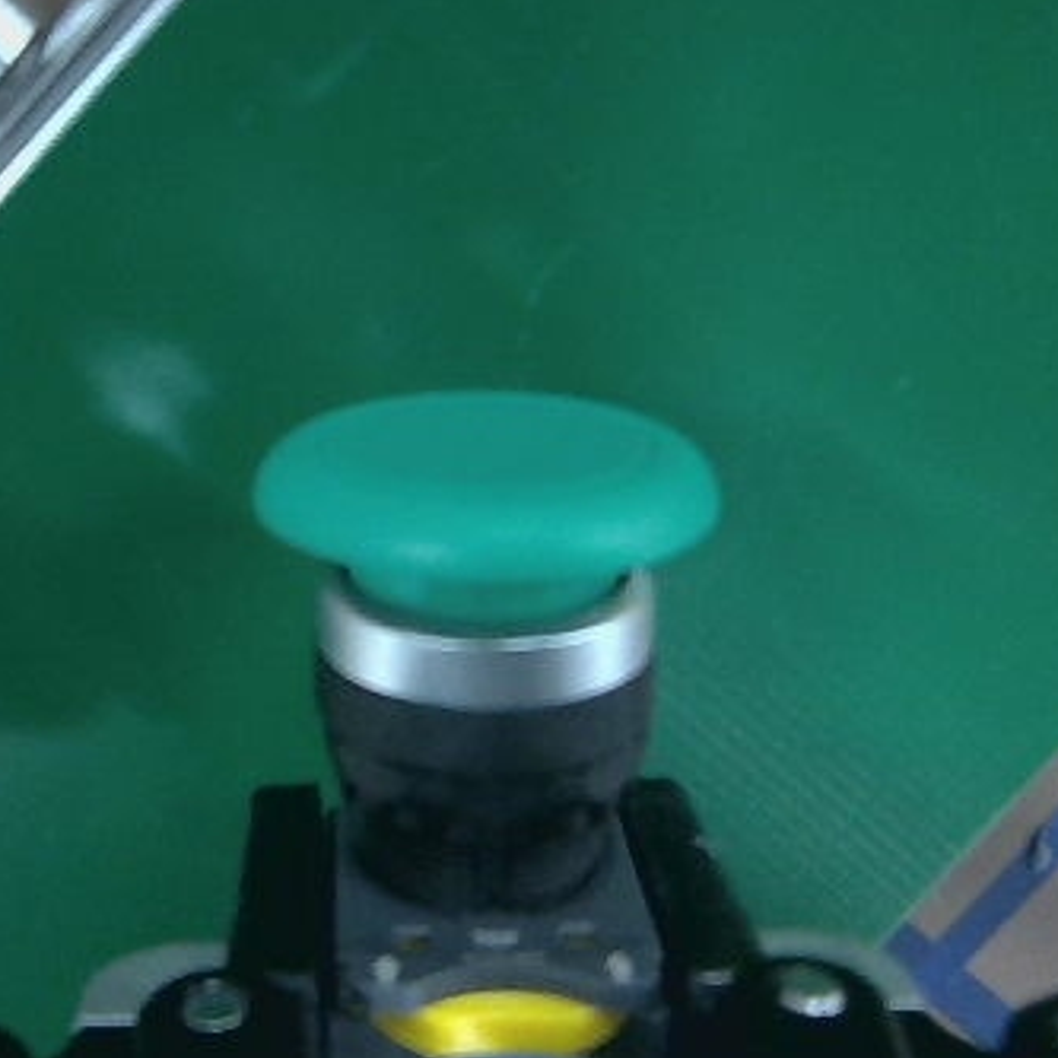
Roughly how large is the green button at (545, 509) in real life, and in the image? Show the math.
Actual size ~ 4.0 cm
Edges: (258, 509), (716, 509)
Size in the image = 716 - 258 = 458 px
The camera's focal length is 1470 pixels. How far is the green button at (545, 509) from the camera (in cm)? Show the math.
Distance = focal length * actual size / size in the image = 1470 * 4.0 / 458 = 12.8 cm
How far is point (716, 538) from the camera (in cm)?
17.7
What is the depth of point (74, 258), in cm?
15.4
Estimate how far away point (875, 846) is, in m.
0.19
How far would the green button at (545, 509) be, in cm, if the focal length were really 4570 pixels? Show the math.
Distance = focal length * actual size / size in the image = 4570 * 4.0 / 458 = 39.9 cm
